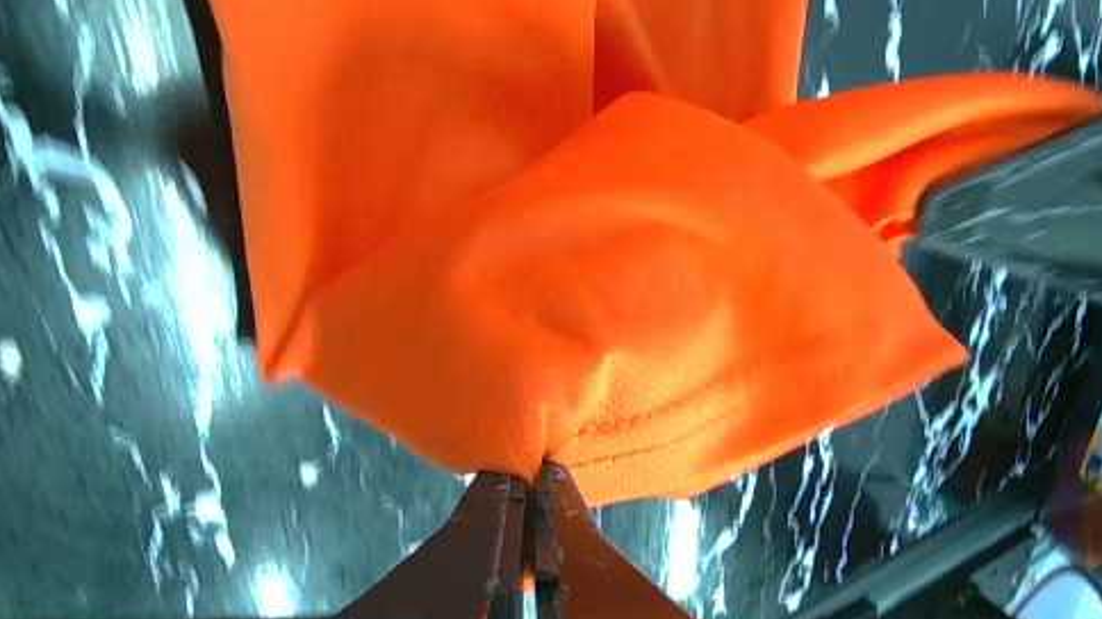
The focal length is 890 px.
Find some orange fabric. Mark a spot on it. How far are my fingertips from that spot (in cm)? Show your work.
Where the fingertips would meet: at (533, 469), depth ≈ 14.9 cm
Orange fabric: at (508, 17), depth ≈ 23.3 cm
Ahead = object depth - fingertip depth = 23.3 - 14.9 = 8.4 cm
Right of the fingertips ≈ -0.8 cm
Down from the fingertips ≈ -10.8 cm
Distance = √(ahead² + right² + down²) = √(8.4² + (-0.8)² + (-10.8)²) = 13.7 cm
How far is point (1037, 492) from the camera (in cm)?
60.9
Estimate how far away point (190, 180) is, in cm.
21.7
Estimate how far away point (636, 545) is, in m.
0.382
